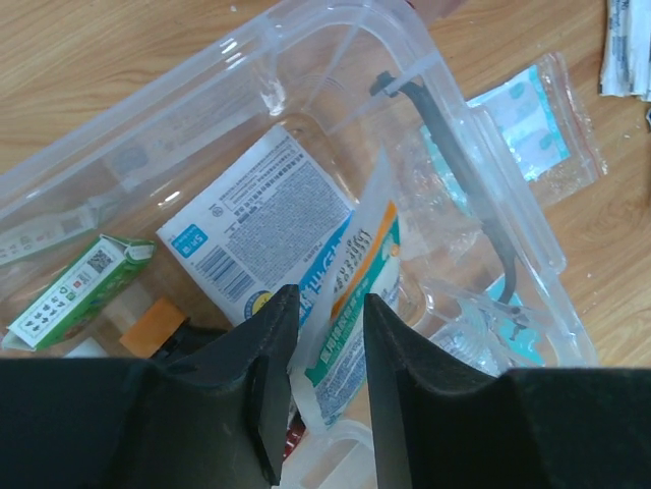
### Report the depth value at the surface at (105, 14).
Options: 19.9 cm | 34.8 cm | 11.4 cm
19.9 cm

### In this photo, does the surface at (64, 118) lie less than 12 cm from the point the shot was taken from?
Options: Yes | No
No

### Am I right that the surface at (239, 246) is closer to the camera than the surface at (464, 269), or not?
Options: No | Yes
Yes

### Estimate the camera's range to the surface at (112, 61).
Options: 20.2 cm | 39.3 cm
20.2 cm

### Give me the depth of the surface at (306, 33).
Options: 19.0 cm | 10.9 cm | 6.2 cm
10.9 cm

